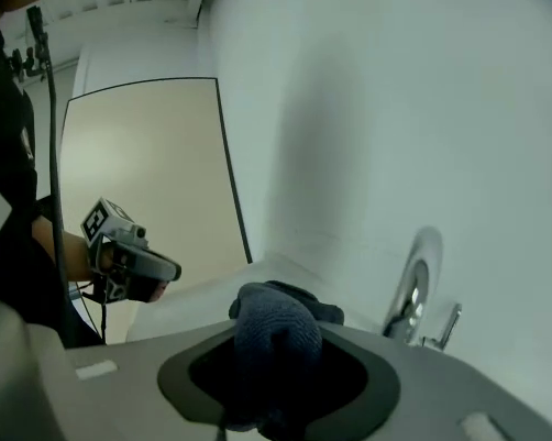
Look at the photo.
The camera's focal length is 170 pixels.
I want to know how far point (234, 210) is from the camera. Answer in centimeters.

I'd say 88.0 centimeters.

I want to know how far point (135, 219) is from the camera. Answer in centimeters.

I'd say 65.7 centimeters.

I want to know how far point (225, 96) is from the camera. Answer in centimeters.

I'd say 78.1 centimeters.

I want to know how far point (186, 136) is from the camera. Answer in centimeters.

I'd say 77.8 centimeters.

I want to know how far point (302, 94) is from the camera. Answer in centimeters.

I'd say 34.8 centimeters.

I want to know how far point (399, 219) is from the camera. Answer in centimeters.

I'd say 22.3 centimeters.

